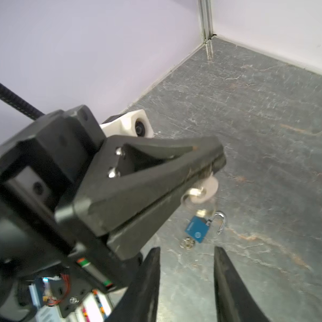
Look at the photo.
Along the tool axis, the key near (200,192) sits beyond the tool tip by 23 mm.
